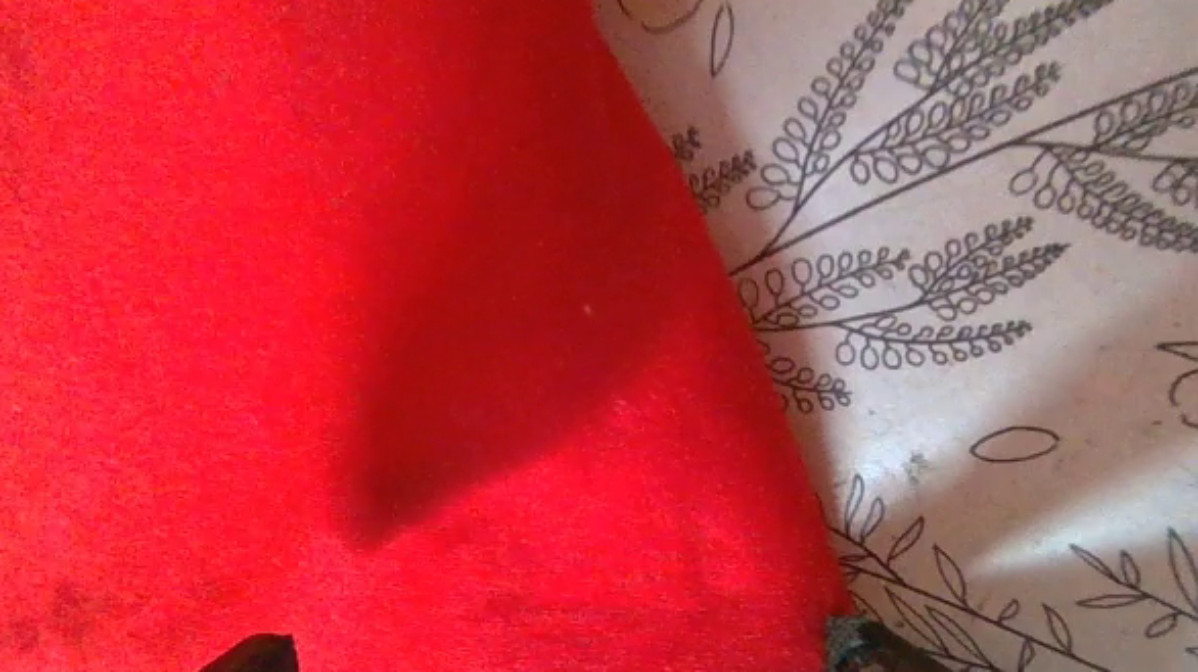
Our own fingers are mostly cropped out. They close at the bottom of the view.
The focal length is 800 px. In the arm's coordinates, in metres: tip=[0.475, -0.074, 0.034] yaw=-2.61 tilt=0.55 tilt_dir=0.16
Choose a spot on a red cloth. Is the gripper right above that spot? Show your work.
Red cloth: pixel (301, 313)
Going straight down, the gripper lands at: (618, 608)
Offset right in the picture ≈ -0.047 m
Offset up in the picture ≈ 0.039 m
Picture right, in the arm's axes = (cos(yaw), sin(yaw)) = (cos(-2.61), sin(-2.61)) = (-0.862, -0.507)
Picture up, in the arm's axes = (-sin(yaw), cos(yaw)) = (0.507, -0.862)
Move = offset right × picture right + offset up × picture up = -0.047 × (-0.862, -0.507) + 0.039 × (0.507, -0.862) = (0.060, -0.010) m
Goal = tip + move = (0.475, -0.074) + (0.060, -0.010) = (0.535, -0.084) m
Length of the move = √(0.060² + (-0.010)²) = 0.061 m
Lined up (within 0.02 m)? 0.061 ≥ 0.02, so no
